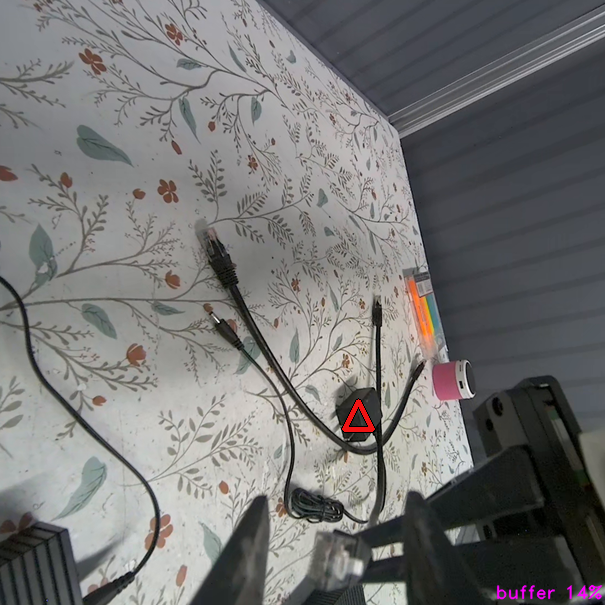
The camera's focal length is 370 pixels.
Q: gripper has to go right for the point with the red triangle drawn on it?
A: yep
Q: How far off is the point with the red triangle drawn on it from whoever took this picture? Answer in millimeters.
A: 370
